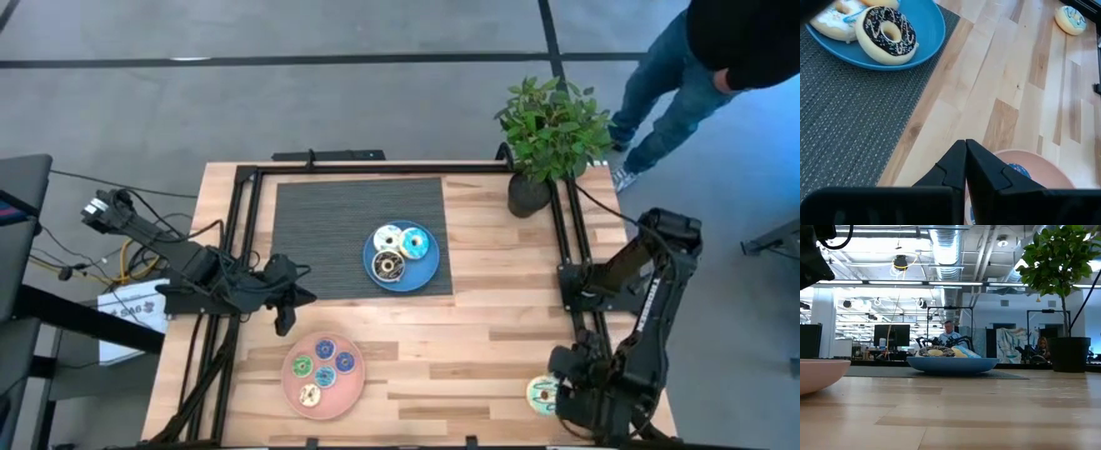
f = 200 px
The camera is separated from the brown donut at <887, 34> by 27.0 cm.
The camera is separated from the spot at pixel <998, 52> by 39.4 cm.
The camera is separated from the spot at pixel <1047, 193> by 3.5 cm.
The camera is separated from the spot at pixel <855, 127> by 24.2 cm.
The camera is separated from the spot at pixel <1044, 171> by 28.6 cm.
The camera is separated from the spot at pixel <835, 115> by 24.0 cm.
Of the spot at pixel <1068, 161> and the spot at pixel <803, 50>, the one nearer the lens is the spot at pixel <803, 50>.
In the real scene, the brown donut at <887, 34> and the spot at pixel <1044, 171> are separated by 28.7 cm, point to point.
